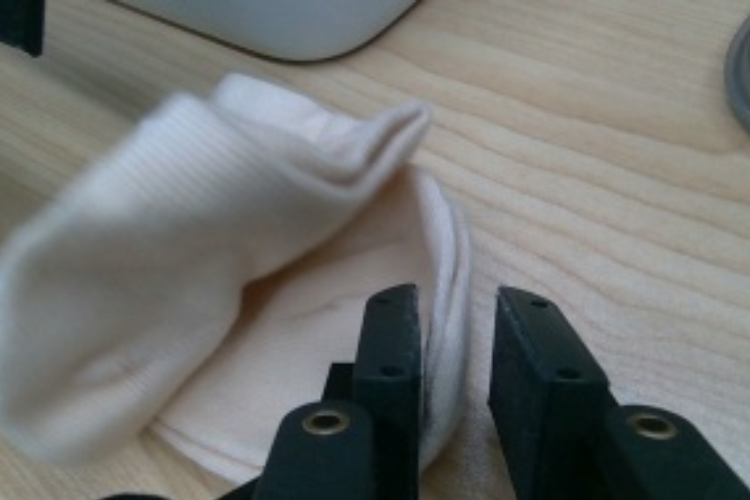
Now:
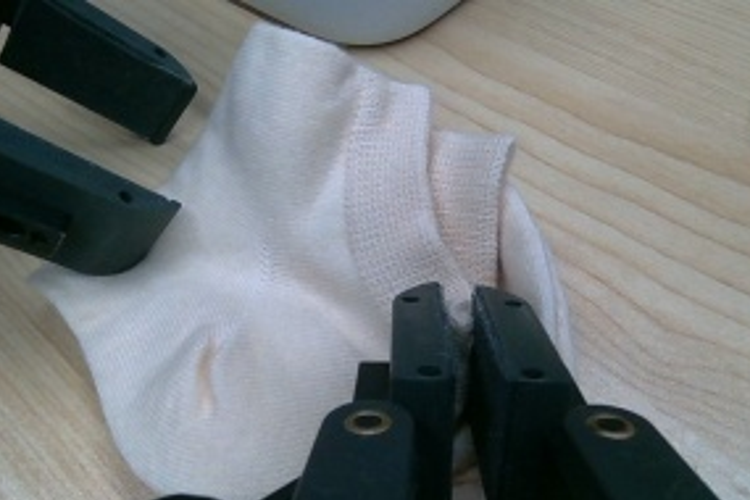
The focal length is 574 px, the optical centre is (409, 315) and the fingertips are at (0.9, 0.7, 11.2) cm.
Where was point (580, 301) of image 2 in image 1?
[530, 283]
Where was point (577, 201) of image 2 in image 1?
[527, 185]
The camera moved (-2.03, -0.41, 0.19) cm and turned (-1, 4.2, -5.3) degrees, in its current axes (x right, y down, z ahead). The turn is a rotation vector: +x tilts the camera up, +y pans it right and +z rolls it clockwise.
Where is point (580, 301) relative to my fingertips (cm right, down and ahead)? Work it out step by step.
Same point in image 1: (530, 283)
Lens distortion: small
With the camera's turn undone = (530, 283) rotated by (1, -4.2, 5.3) degrees = (490, 283)
Parallax in x = 490 - 580 = -90 px
Pixels from centre = 490 - 409 = 81 px
Depth = (focal length · move right - pixels from centre · move ahead) / parallax = (574 · (-2.03) - 81 · 0.19) / (-90) = (-1165.22 - 15.39) / (-90) = -1180.61 / (-90) = 13.1 cm
Right of the camera = (x - centre x) · depth / focal length = (580 - 409) · 13.1 / 574 = 3.9 cm
Down from the camera = (y - centre y) · depth / focal length = (301 - 315) · 13.1 / 574 = -0.3 cm
Offset = (right, down, depth) - fingertips = (3.9, -0.3, 13.1) - (0.9, 0.7, 11.2) = (3.0, -1.0, 1.9) cm
If I closed now, would that point be between the fingertips? no
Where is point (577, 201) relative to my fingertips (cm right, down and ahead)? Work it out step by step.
Same point in image 1: (527, 185)
Lens distortion: small
With the camera's turn undone = (527, 185) rotated by (1, -4.2, 5.3) degrees = (496, 186)
Parallax in x = 496 - 577 = -81 px
Pixels from centre = 496 - 409 = 87 px
Depth = (focal length · move right - pixels from centre · move ahead) / parallax = (574 · (-2.03) - 87 · 0.19) / (-81) = (-1165.22 - 16.53) / (-81) = -1181.75 / (-81) = 14.6 cm
Right of the camera = (x - centre x) · depth / focal length = (577 - 409) · 14.6 / 574 = 4.3 cm
Down from the camera = (y - centre y) · depth / focal length = (201 - 315) · 14.6 / 574 = -2.9 cm
Offset = (right, down, depth) - fingertips = (4.3, -2.9, 14.6) - (0.9, 0.7, 11.2) = (3.4, -3.6, 3.4) cm
If I closed now, would that point be between the fingertips? no
